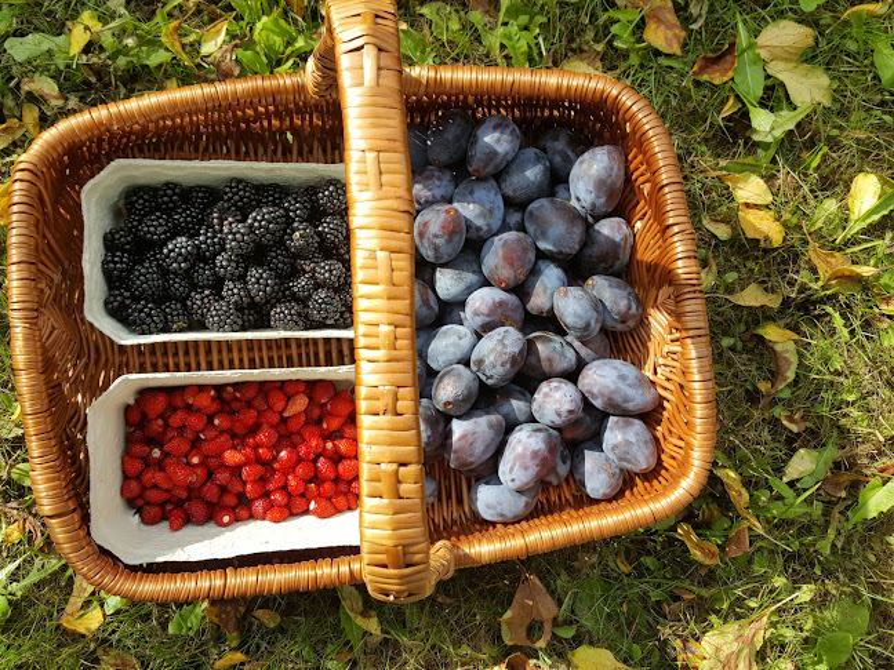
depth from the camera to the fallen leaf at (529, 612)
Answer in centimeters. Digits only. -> 65.0
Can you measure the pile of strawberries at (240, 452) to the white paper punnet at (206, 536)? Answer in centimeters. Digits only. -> 5.6
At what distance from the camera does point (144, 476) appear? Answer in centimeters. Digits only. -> 60.2
